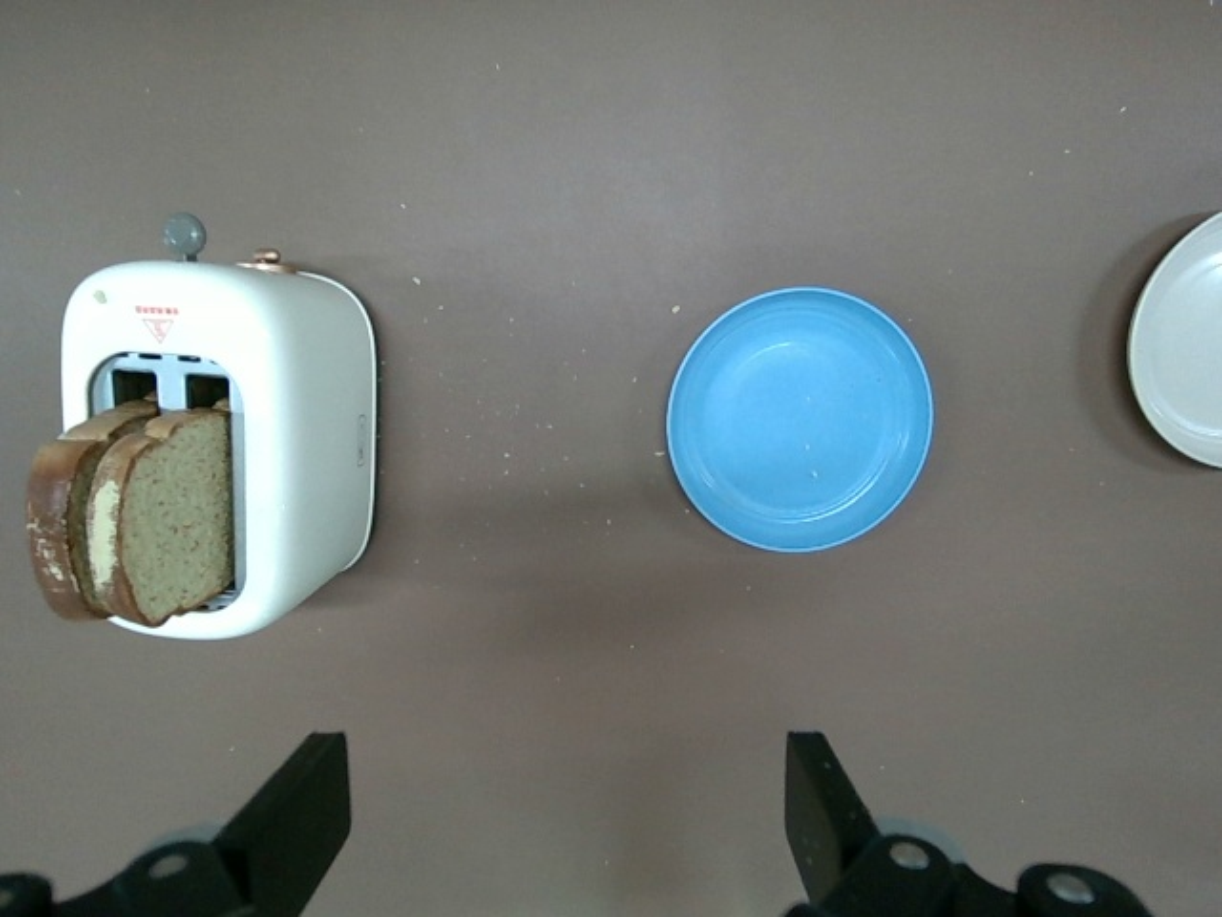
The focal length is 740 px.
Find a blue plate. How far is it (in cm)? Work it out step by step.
Location: (799, 419)
Edge pixels: (800, 287), (800, 553)
Span in the image = 553 - 287 = 266 px
Real span ≈ 20.1 cm
Distance = focal length · real span / span in the image = 740 · 20.1 / 266 = 55.9 cm
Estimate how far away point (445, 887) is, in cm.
65.3
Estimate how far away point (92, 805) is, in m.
0.64
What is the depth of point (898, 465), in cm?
56.5
